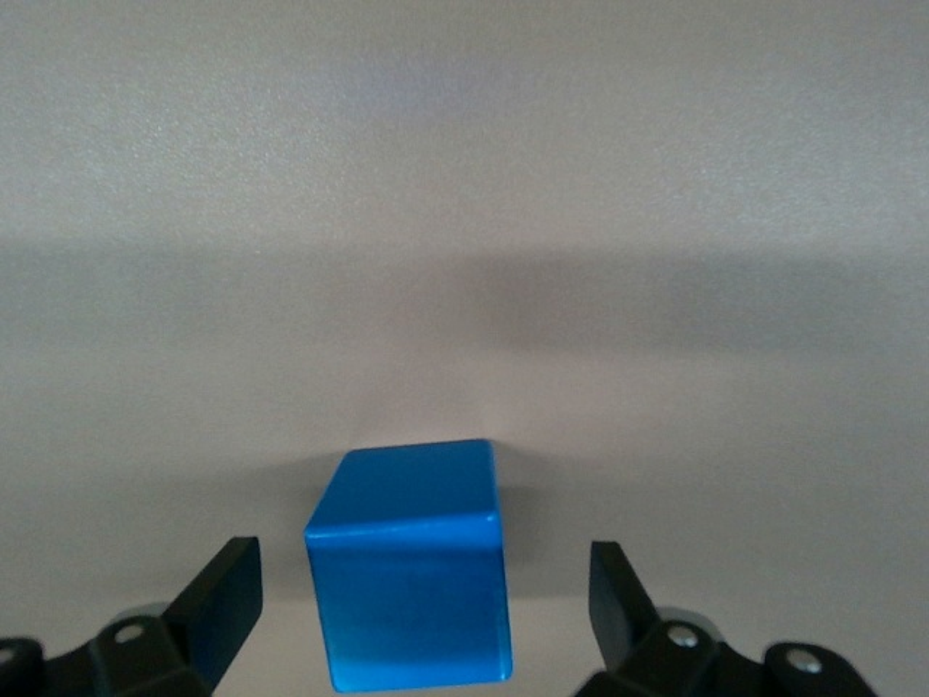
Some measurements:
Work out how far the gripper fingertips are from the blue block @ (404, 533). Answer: The gap between the jaw tips and the blue block @ (404, 533) is about 32 mm.
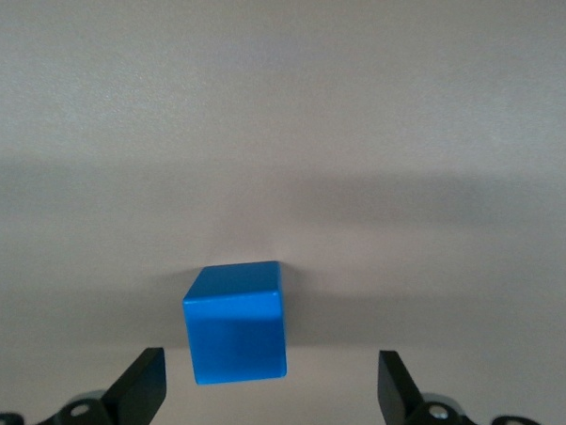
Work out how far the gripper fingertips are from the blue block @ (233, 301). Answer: The gap between the jaw tips and the blue block @ (233, 301) is about 35 mm.
